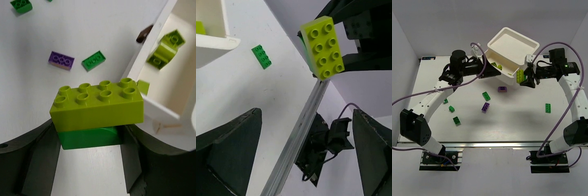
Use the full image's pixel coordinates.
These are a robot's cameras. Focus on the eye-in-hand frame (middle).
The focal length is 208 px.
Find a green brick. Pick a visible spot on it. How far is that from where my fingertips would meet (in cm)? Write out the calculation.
Where the fingertips would meet: pixel (306, 113), depth ≈ 14.9 cm
Green brick: pixel (262, 56), depth ≈ 57.4 cm
Ahead = object depth - fingertip depth = 57.4 - 14.9 = 42.5 cm
Right of the fingertips ≈ -13.7 cm
Down from the fingertips ≈ -10.8 cm
Distance = √(ahead² + right² + down²) = √(42.5² + (-13.7)² + (-10.8)²) = 45.9 cm
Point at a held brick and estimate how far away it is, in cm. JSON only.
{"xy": [323, 47], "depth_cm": 22.3}
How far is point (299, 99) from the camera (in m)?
0.675
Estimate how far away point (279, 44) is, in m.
0.664
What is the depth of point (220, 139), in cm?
8.9
